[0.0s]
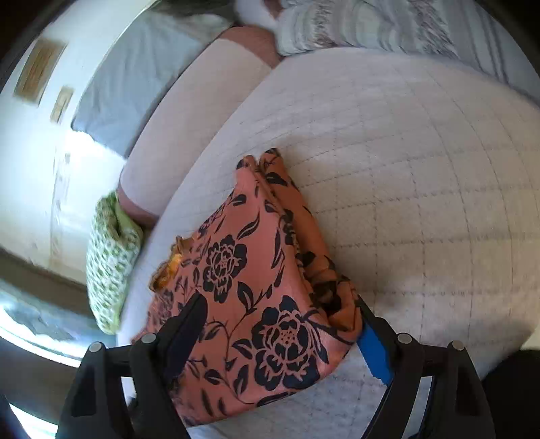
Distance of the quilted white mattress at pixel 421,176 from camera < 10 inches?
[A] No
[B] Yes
[B]
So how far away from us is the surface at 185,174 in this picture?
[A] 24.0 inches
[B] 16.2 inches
[A]
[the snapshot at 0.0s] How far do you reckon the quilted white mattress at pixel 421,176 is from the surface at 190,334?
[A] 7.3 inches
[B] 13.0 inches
[A]
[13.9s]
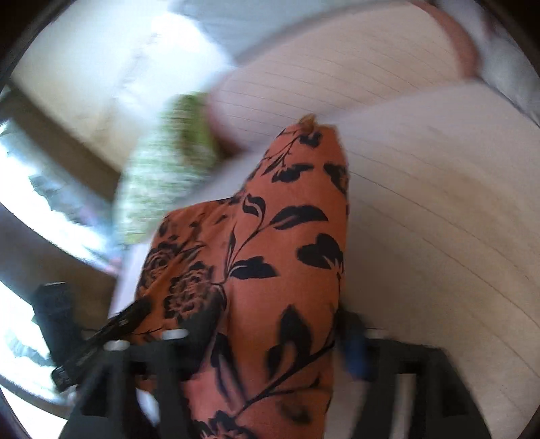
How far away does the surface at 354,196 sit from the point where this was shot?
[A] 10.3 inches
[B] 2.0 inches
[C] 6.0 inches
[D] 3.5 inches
[A]
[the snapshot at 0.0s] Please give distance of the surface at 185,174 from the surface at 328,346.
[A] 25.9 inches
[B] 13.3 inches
[A]
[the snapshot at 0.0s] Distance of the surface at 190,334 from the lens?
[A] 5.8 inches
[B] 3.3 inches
[B]
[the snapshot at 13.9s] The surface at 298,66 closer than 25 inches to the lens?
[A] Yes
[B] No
[A]
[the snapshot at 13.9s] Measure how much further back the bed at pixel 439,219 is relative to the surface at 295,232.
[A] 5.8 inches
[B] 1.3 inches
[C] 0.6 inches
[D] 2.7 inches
[D]
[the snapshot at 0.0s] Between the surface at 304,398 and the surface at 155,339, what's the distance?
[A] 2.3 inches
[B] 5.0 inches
[B]
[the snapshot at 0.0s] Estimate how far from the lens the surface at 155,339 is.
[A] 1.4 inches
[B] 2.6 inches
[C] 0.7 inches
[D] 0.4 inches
[B]
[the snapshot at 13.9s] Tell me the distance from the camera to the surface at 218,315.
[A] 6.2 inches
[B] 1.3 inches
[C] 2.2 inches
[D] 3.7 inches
[D]
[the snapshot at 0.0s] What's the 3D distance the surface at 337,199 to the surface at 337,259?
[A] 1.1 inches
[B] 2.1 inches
[B]
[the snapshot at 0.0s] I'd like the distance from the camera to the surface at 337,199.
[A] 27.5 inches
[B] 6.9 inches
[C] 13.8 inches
[B]
